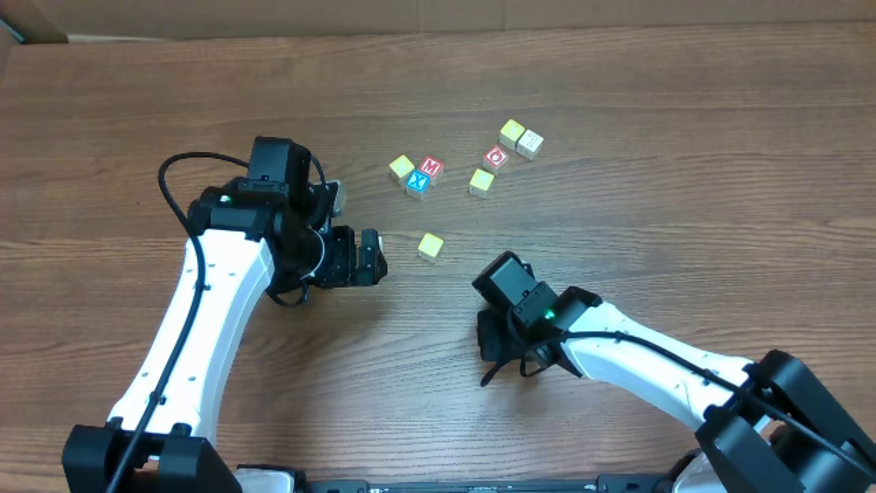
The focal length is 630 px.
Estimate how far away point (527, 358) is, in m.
0.799
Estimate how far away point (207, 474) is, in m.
0.414
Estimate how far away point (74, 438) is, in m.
0.407
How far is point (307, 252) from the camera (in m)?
0.656
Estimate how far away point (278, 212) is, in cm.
55.2
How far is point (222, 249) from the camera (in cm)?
51.1
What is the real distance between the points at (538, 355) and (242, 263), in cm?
30.3
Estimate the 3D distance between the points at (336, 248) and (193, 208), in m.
0.185
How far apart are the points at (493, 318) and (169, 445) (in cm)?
46.5
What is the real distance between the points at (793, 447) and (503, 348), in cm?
37.9
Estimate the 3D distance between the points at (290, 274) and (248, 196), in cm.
14.3
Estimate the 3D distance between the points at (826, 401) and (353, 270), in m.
0.459
